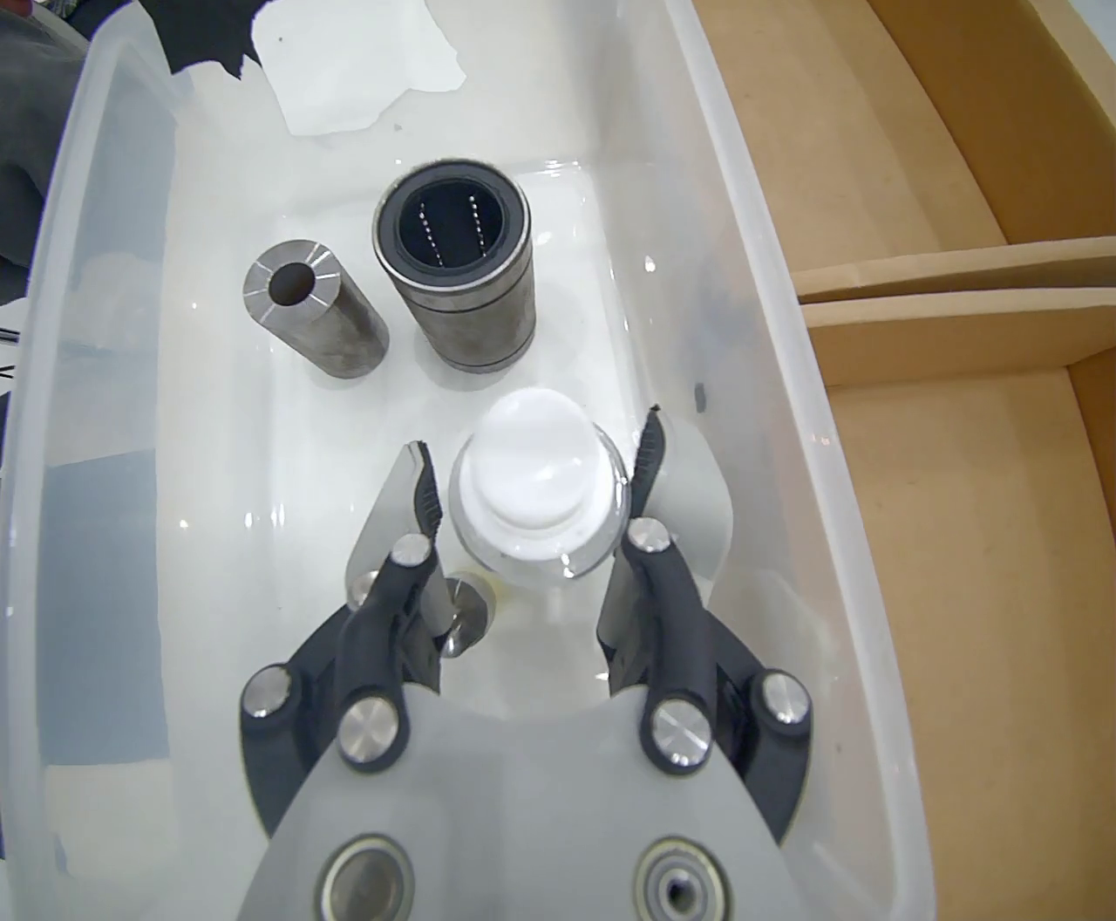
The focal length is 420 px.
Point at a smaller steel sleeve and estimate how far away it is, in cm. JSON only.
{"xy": [316, 310], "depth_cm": 15.0}
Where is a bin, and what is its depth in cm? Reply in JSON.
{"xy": [767, 365], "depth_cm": 9.6}
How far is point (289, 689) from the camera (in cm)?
6.7
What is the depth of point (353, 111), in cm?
17.5
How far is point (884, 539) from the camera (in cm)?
17.2
